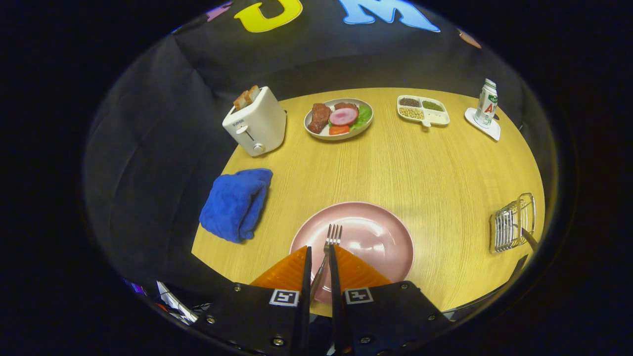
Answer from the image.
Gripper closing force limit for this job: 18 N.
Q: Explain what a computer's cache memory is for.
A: It keeps frequently used data close to the processor so it can be reached faster.
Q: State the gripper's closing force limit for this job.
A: 18 N
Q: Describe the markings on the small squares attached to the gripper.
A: They have black-and-white blocky patterns, like printed tracking markers.
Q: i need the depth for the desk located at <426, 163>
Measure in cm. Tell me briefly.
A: Roughly 28.9 cm from the viewpoint.
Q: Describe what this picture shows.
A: A gripper reaches toward a fork on a pink plate on a wooden table, which also holds a white toaster, a blue cloth, a plate of food, a divided dish, a bottle and a wire rack.
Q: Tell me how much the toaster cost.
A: Can't tell from the photo.
